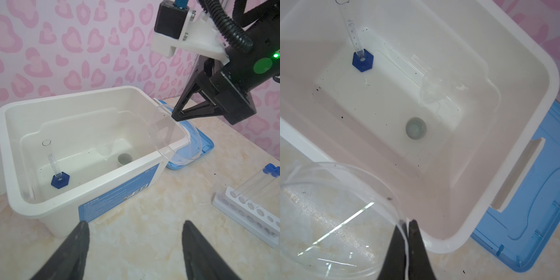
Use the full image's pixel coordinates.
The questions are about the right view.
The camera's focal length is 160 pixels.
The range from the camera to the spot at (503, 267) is 36 cm.
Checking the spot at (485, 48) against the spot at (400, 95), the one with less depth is the spot at (485, 48).
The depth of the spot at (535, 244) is 37 cm.
